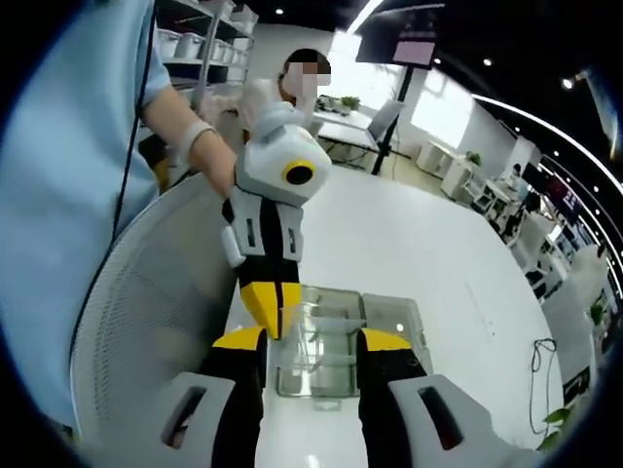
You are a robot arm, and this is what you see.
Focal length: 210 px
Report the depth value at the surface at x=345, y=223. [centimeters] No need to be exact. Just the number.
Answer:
52
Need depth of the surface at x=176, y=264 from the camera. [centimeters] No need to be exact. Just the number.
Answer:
25
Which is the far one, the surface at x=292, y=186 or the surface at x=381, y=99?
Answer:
surface at x=381, y=99
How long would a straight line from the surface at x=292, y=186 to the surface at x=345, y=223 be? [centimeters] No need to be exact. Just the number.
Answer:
36
